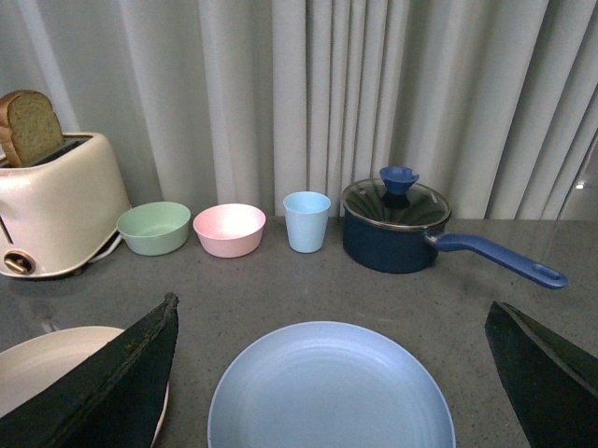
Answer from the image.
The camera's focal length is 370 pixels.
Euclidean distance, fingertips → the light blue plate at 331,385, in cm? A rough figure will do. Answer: 32 cm.
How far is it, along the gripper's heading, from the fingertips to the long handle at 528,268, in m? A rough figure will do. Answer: 0.27 m.
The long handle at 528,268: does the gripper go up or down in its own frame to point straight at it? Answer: Down.
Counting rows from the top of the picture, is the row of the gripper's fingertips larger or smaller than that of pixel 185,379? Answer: Smaller.
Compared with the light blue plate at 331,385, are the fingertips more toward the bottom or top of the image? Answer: Top.
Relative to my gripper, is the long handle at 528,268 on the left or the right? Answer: Right.
